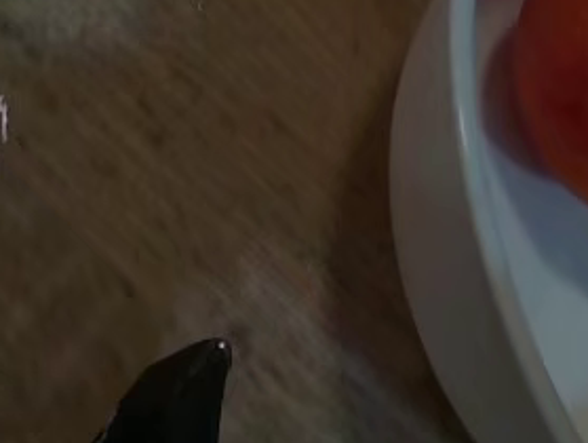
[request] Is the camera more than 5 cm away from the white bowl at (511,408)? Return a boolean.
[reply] True
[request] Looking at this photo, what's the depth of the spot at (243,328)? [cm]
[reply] 13.2 cm.
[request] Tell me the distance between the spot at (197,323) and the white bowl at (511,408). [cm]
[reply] 4.7 cm.
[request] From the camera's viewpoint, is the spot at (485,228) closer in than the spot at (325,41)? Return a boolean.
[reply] True
